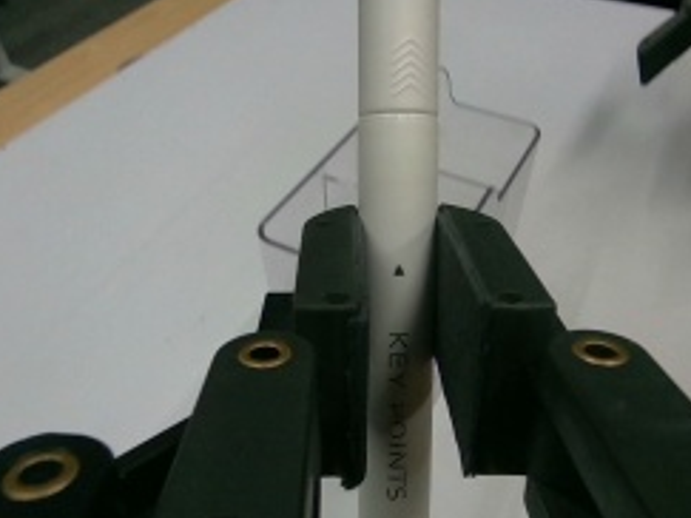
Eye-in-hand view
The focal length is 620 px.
the pen @ (396, 160) range from camera (inches)	4
lens-to-spot at pixel (388, 95) distance (inches)	3
the spot at pixel (615, 283) distance from lens (inches)	13
depth to the spot at pixel (587, 44) (inches)	20
the spot at pixel (447, 72) depth (inches)	19
depth reading for the spot at pixel (211, 325) (inches)	12
the spot at pixel (607, 155) depth (from camera) (inches)	16
